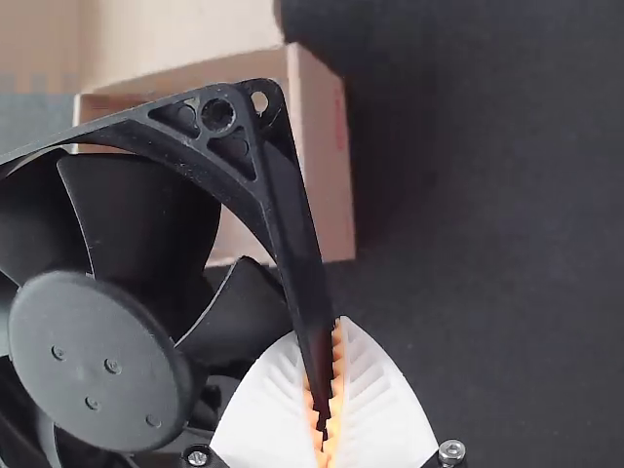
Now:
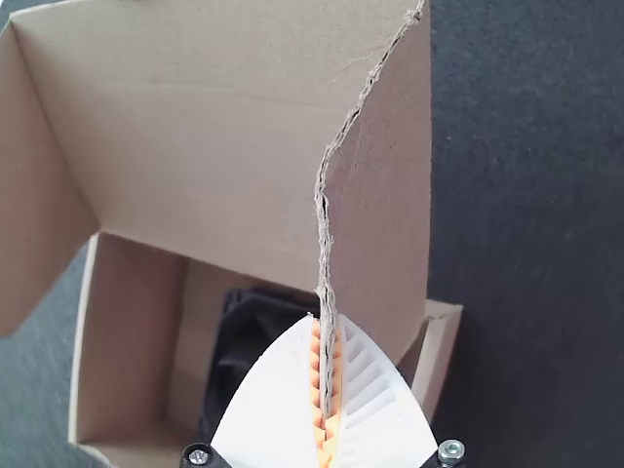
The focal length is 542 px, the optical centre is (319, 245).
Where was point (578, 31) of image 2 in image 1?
out of view
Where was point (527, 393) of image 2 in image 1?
[424, 122]
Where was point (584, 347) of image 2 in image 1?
[456, 77]
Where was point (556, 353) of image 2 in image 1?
[435, 87]
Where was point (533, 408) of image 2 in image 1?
[434, 131]
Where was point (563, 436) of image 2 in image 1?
[469, 148]
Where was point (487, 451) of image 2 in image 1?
[411, 178]
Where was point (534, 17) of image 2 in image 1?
out of view
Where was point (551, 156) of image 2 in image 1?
out of view
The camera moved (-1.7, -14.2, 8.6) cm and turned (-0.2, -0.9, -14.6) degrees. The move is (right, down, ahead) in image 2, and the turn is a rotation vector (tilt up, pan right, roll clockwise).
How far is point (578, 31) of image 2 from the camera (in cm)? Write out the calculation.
In image 1: out of view, so can't triangulate
Depth by eye ≈ 26.0 cm
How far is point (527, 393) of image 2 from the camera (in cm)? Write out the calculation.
In image 1: (424, 122)
Lens distortion: too large to triangulate
Depth by eye ≈ 25.8 cm
